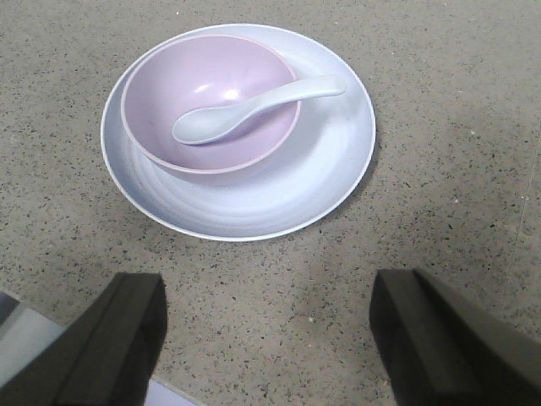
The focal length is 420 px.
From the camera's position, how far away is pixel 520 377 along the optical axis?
0.068m

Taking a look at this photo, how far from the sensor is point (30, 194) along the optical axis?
343mm

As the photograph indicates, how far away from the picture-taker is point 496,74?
41.6 cm

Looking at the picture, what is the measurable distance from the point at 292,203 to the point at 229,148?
7.4cm

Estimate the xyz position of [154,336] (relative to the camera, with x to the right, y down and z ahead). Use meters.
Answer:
(-0.027, 0.035, 0.099)

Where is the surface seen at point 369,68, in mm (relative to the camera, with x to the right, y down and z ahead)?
(101, -121, 419)

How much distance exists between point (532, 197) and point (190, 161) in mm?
285

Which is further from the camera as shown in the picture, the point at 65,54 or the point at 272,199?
the point at 65,54

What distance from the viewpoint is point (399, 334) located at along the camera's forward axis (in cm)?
9.5

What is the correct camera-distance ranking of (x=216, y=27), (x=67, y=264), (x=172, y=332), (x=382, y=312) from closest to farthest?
(x=382, y=312) → (x=172, y=332) → (x=67, y=264) → (x=216, y=27)

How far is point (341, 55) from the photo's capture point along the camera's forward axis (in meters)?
0.427

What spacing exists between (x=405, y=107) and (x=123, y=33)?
297 mm

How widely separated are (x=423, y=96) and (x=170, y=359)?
318 millimetres

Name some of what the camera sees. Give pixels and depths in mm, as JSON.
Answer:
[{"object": "bowl", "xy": [170, 85], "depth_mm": 358}, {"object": "spoon", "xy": [254, 106], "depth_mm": 325}, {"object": "plate", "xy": [338, 186], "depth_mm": 328}]

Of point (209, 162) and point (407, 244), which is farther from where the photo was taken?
point (209, 162)

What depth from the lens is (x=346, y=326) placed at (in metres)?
0.293

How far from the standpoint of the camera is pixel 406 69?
41.8cm

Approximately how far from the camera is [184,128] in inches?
14.33
